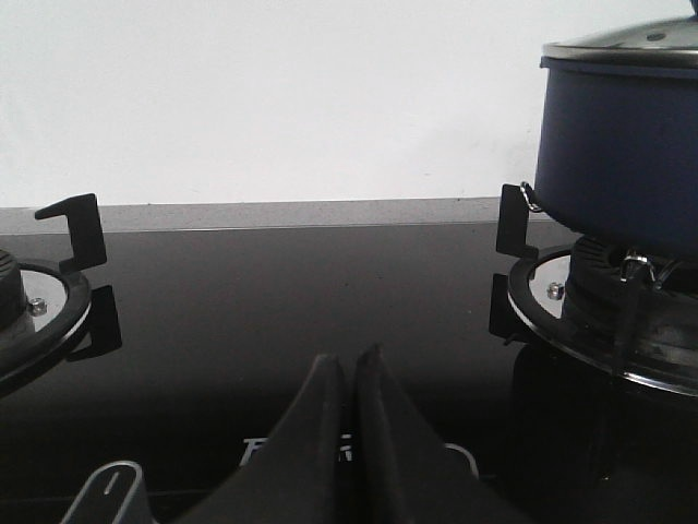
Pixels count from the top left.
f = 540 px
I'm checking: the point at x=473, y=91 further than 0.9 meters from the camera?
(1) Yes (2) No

(2) No

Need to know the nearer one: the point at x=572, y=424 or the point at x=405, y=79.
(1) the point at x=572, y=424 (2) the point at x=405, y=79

(1) the point at x=572, y=424

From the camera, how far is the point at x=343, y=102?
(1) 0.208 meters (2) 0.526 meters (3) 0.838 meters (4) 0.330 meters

(2) 0.526 meters

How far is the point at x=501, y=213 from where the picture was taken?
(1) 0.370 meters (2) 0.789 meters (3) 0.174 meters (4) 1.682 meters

(1) 0.370 meters

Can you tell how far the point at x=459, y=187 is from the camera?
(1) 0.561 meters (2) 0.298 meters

(1) 0.561 meters

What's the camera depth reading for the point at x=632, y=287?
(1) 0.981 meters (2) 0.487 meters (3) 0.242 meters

(3) 0.242 meters

